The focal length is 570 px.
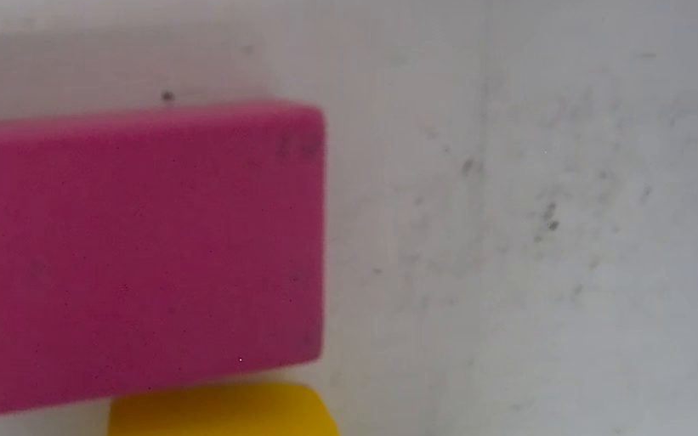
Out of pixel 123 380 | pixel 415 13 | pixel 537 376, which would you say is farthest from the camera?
pixel 537 376

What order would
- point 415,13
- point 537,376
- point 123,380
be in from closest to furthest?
point 123,380 < point 415,13 < point 537,376

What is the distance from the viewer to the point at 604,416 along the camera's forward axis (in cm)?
11.6

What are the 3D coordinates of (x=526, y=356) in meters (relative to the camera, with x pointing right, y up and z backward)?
(0.028, -0.022, -0.104)

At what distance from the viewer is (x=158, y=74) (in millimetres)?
67

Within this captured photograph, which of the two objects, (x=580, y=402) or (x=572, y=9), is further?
(x=580, y=402)

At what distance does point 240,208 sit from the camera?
0.199ft

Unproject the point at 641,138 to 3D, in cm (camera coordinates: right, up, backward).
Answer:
(4.2, 1.0, -10.3)

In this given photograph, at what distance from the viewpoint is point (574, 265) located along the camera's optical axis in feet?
0.340

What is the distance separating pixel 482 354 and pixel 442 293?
14 mm

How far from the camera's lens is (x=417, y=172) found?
0.283ft

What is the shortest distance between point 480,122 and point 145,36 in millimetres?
48

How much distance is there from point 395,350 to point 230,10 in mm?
52

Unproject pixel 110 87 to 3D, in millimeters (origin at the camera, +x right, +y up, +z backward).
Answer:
(-28, 14, -65)

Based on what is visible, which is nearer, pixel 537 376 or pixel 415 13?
pixel 415 13

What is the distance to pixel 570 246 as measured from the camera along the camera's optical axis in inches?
4.03

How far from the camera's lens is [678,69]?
0.337 feet

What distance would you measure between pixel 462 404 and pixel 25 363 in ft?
0.237

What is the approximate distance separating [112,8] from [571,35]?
2.45 inches

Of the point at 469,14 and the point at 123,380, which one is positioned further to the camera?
the point at 469,14

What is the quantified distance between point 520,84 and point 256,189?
0.046m

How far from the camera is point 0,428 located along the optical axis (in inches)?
2.60

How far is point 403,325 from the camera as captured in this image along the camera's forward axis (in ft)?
0.301
